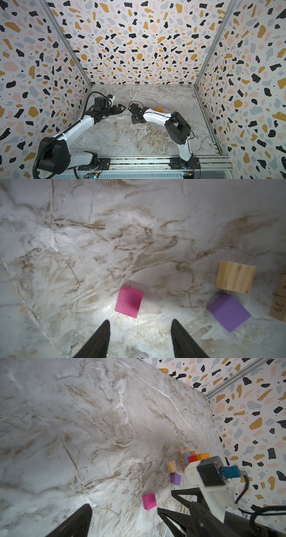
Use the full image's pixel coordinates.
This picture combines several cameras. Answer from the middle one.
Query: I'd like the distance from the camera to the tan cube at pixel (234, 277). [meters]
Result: Approx. 0.113m
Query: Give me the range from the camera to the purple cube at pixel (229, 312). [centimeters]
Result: Approx. 11.4cm
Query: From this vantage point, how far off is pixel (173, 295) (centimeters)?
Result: Approx. 13.5cm
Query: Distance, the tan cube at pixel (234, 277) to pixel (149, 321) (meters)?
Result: Approx. 0.114m
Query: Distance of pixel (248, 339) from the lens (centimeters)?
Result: Approx. 12.8cm
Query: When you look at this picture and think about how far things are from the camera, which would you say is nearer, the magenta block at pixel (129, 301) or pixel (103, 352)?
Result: Pixel (103, 352)
